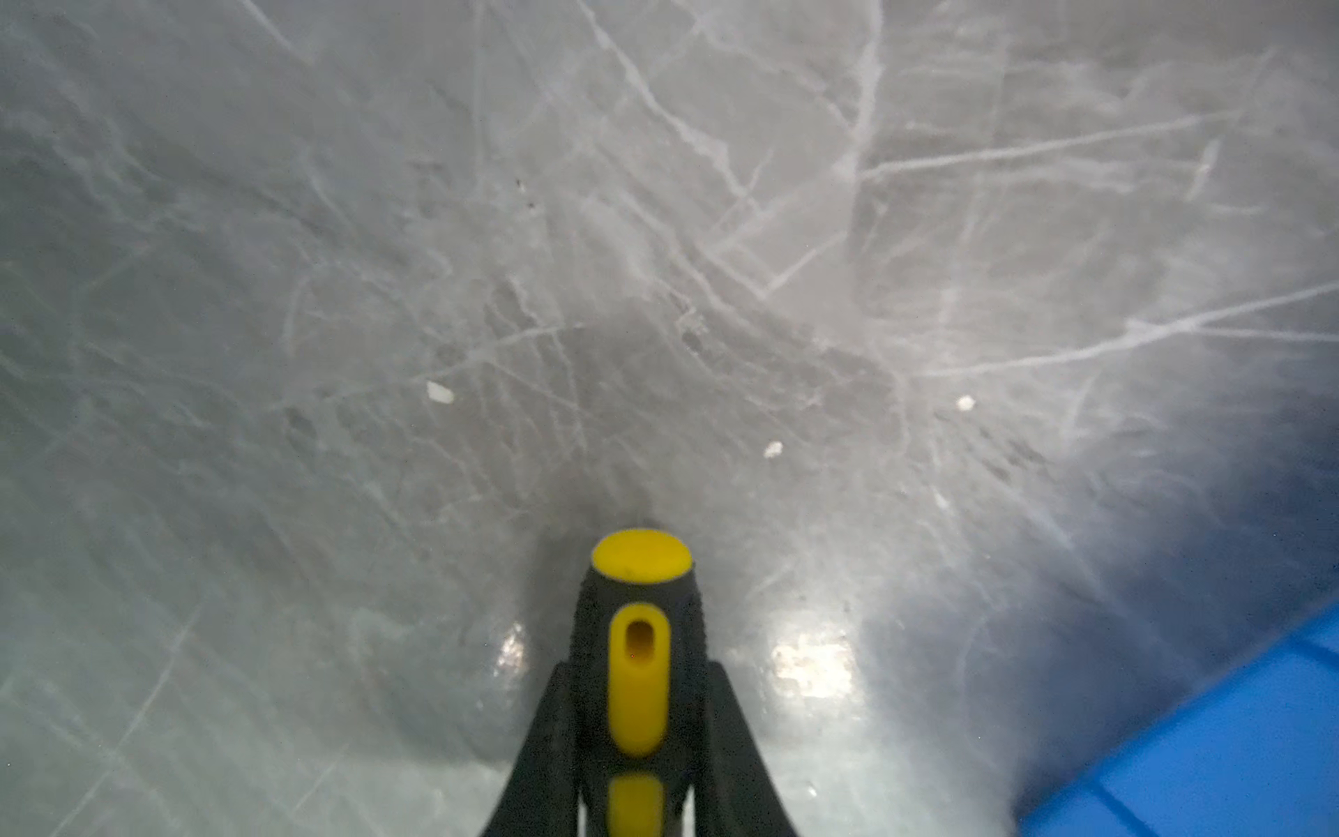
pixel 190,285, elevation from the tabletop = 0.0 centimeters
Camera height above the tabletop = 9.3 centimeters
